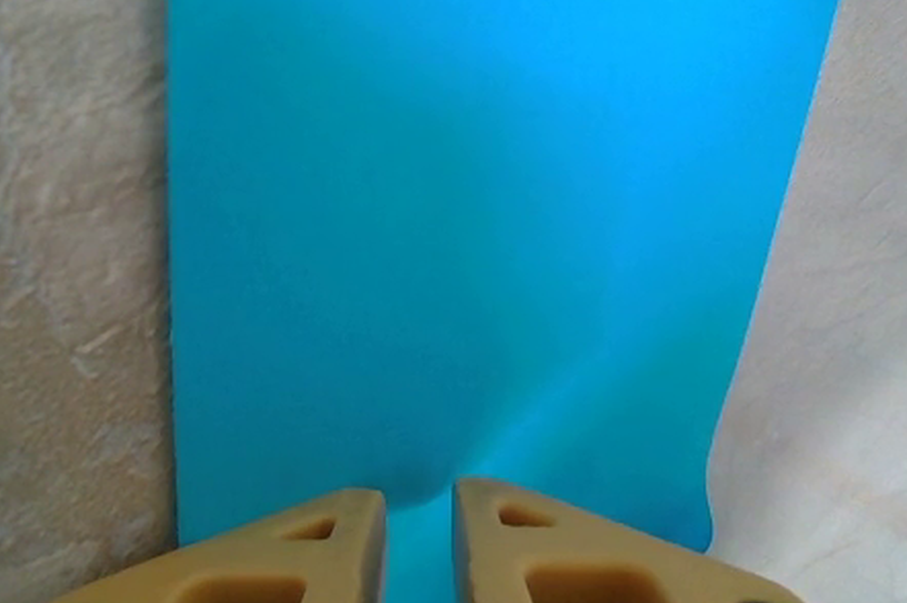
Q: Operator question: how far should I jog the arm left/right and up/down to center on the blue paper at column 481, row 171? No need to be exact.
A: 1 centimeter right and 4 centimeters up
